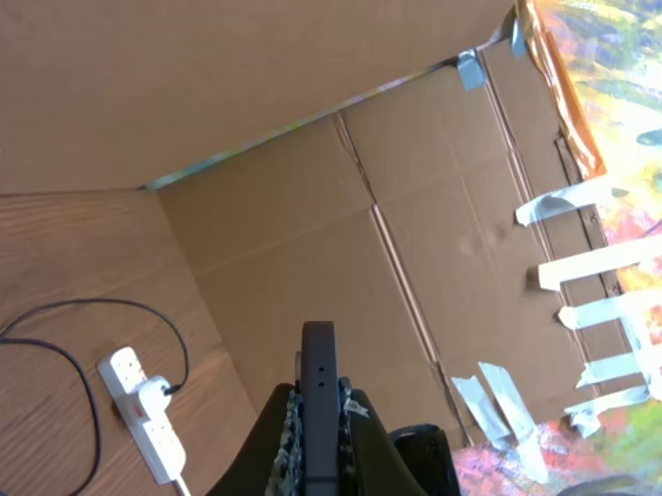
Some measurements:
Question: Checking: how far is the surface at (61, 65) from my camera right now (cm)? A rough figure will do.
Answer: 35 cm

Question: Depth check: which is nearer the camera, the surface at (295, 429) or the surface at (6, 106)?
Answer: the surface at (295, 429)

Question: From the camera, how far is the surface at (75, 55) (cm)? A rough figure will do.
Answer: 34 cm

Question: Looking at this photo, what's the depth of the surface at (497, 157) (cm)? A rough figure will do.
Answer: 92 cm

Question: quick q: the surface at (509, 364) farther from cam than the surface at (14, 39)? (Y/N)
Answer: Y

